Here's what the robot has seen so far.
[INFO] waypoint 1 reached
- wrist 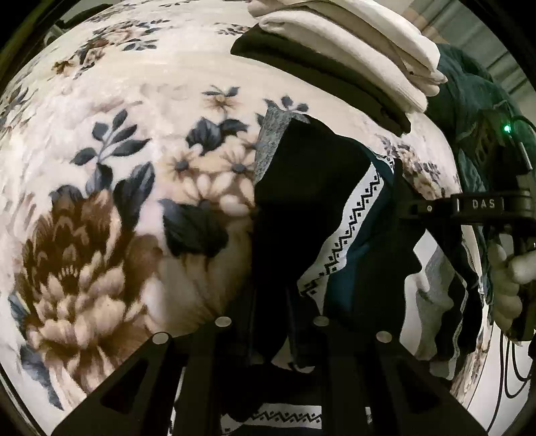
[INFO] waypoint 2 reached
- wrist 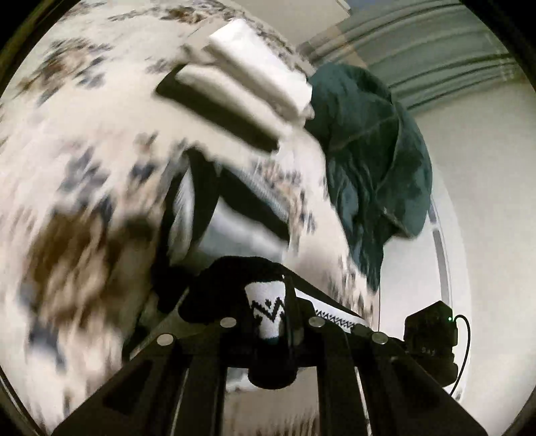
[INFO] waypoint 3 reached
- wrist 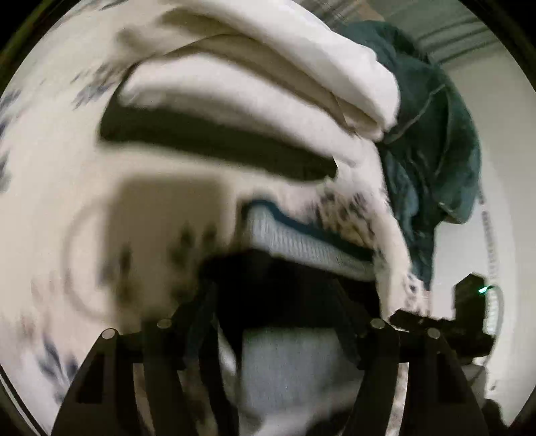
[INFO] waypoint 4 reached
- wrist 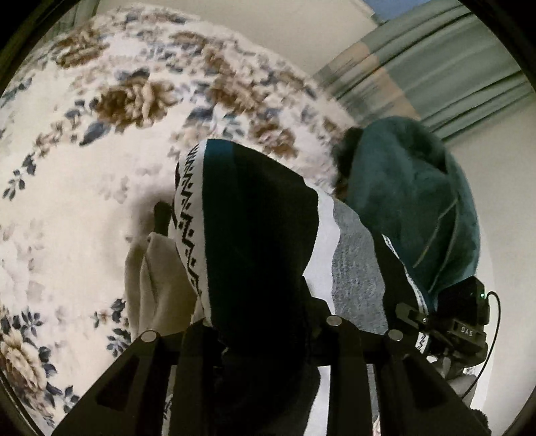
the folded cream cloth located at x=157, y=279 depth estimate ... 4.7 inches
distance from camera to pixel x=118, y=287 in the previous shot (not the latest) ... 4.7 inches
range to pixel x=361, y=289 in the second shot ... 24.7 inches
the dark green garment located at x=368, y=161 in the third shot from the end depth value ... 25.4 inches
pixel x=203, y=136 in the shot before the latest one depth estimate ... 6.6 inches
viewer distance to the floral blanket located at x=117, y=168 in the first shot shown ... 4.7 inches
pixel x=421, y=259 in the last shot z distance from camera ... 17.2 inches
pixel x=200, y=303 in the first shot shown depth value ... 4.7 inches
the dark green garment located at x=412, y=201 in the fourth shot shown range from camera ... 16.9 inches
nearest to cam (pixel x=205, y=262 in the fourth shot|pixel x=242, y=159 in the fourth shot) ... Pixel x=205, y=262 in the fourth shot
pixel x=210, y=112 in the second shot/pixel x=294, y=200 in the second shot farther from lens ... Pixel x=294, y=200 in the second shot
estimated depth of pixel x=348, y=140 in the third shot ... 8.2 inches
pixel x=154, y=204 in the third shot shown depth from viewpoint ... 6.1 inches
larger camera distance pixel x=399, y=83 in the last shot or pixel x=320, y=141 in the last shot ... Pixel x=399, y=83 in the last shot
